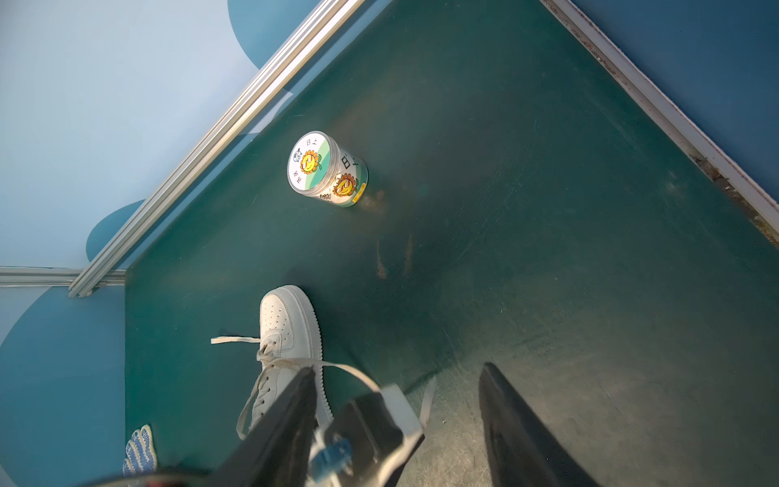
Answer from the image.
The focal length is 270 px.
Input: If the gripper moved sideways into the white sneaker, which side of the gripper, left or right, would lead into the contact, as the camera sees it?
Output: left
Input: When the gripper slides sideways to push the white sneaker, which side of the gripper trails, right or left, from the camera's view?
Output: right
